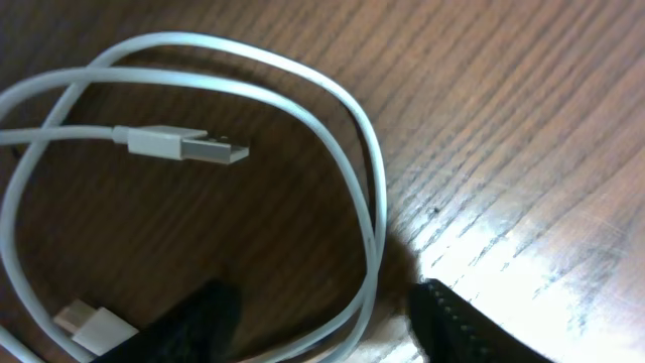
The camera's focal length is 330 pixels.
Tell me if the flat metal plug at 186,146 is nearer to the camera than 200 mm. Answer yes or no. yes
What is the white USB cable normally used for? Charging devices or transferring data.
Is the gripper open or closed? It is open.
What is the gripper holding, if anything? The gripper is not holding anything.
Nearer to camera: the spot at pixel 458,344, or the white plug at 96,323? the spot at pixel 458,344
